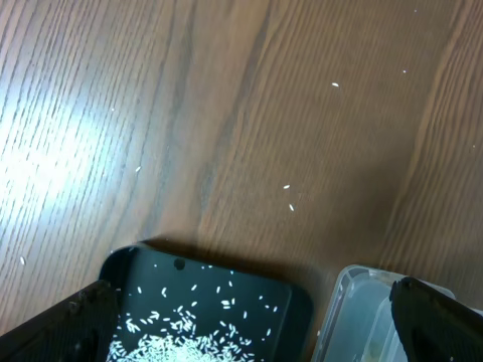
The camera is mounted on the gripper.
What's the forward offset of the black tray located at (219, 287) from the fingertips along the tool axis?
6.7 in

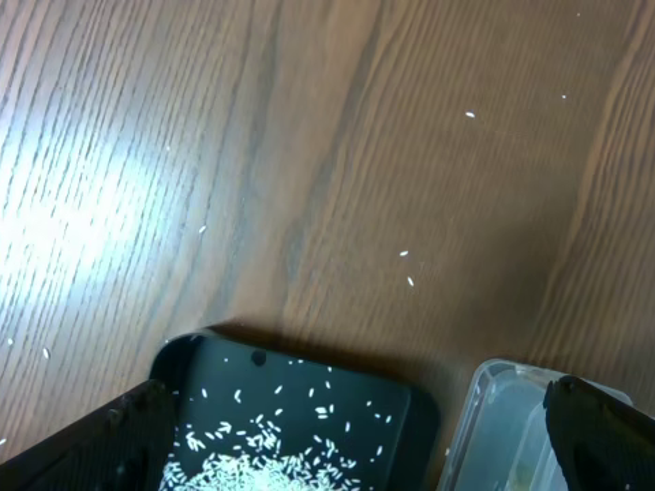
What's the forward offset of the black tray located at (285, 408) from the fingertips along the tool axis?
6.3 in

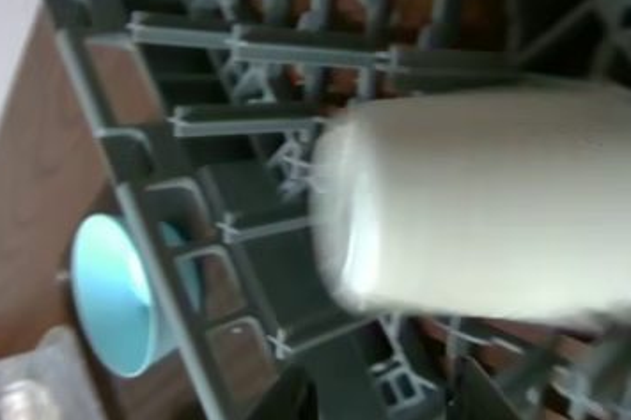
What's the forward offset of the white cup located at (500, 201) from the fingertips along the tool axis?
2.5 in

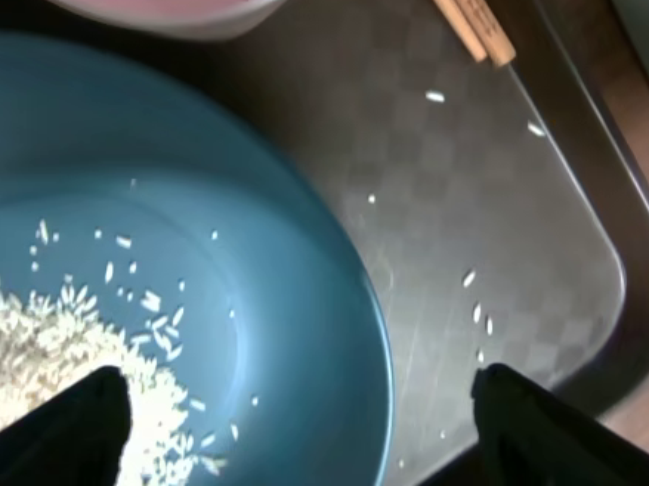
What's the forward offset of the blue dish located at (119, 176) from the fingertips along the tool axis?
2.9 in

